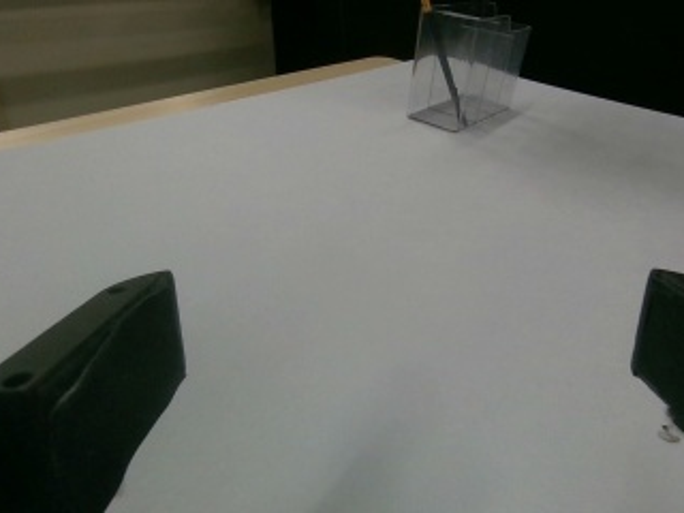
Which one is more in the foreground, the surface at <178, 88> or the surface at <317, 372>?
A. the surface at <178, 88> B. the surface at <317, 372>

B

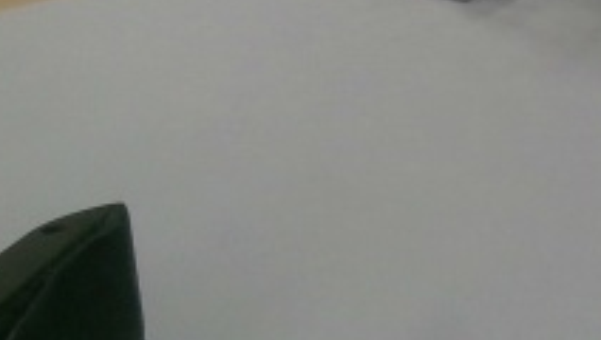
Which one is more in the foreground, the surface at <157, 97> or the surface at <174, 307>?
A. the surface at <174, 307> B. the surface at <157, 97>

A

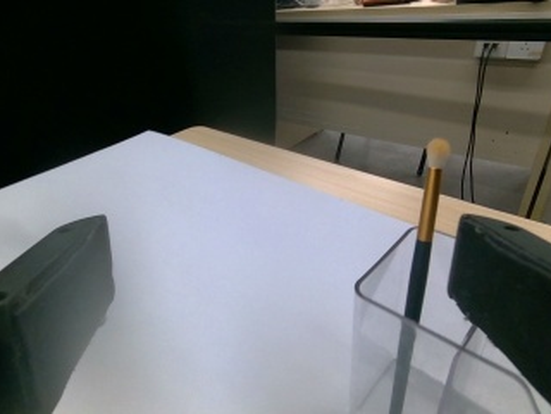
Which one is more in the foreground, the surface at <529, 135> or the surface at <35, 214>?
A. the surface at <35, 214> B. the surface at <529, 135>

A

